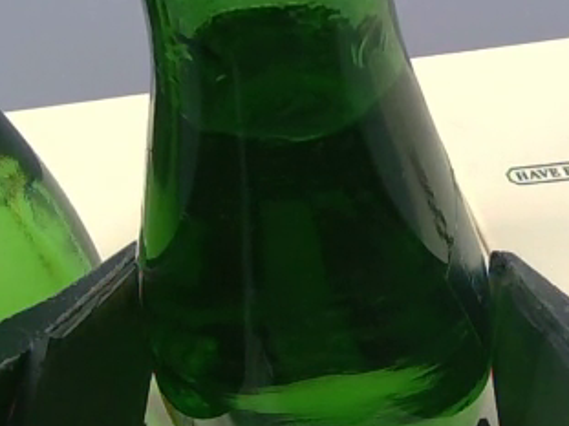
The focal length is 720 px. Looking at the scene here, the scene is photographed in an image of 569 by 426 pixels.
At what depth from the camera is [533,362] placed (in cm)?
10.5

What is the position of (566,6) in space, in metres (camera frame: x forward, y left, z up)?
(0.444, -0.183, 0.134)

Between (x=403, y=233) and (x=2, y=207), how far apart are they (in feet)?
0.26

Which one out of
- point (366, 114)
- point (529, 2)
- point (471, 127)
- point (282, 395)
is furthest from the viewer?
point (529, 2)

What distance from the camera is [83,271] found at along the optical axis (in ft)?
0.54

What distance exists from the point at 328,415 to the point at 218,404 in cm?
1.8

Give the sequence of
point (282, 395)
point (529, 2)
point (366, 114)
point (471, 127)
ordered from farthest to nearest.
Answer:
1. point (529, 2)
2. point (471, 127)
3. point (282, 395)
4. point (366, 114)

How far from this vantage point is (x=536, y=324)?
0.10m

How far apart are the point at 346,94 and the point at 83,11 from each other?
1.198 ft

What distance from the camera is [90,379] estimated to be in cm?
10.5

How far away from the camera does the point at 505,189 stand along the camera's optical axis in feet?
0.90

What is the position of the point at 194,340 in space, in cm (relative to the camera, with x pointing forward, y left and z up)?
(11.7, 1.4, -2.0)

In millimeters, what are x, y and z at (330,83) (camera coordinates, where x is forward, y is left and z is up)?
(89, -6, 16)

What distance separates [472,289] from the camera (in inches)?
4.94

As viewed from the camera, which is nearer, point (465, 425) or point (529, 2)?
point (465, 425)

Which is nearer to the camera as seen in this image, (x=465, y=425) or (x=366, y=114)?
(x=366, y=114)

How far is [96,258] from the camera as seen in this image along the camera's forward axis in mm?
173

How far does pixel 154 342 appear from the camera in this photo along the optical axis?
127 millimetres

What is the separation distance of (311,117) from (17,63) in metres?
0.39

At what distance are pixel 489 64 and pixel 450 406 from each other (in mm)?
238

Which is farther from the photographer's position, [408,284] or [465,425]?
[465,425]

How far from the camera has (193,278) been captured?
0.11 meters

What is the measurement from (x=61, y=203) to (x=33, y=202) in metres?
0.01
